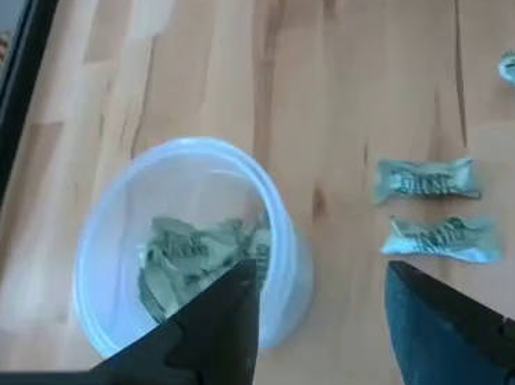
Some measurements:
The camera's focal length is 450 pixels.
The side-to-side move that centers the gripper on the plastic cup located at (192,181) is 2.2 in left.
Looking down the gripper's axis, the fingertips are behind the plastic cup located at (192,181) by 4.6 in.
